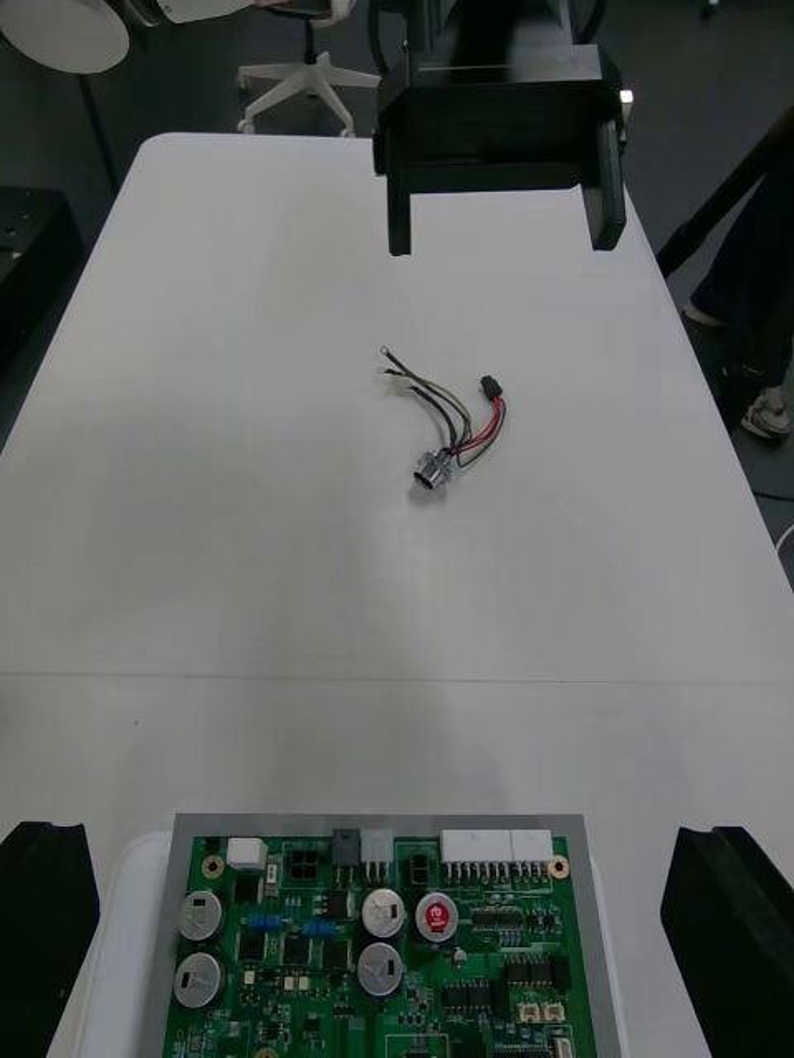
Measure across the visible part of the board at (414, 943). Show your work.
True size: about 16.7 cm
Edges: (179, 943), (579, 943)
Apparent size = 579 - 179 = 400 px
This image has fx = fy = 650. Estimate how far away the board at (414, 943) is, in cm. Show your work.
Depth = focal length * true size / apparent size = 650 * 16.7 / 400 = 27.1 cm
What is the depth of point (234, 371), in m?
0.686
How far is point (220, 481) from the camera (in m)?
0.600
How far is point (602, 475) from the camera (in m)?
0.623
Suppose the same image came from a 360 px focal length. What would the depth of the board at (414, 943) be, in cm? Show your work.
Depth = focal length * true size / apparent size = 360 * 16.7 / 400 = 15.0 cm
